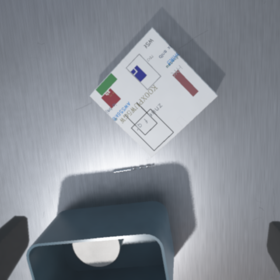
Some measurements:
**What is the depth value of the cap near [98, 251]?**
37.2 centimetres

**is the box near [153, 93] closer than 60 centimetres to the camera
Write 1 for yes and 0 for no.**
1

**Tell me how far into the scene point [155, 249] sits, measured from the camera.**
38.4 centimetres

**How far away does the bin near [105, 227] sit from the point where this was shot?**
32.7 centimetres

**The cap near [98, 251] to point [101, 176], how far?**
9.1 centimetres

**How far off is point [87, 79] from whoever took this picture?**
35.0 centimetres

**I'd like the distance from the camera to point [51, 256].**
37.0 centimetres

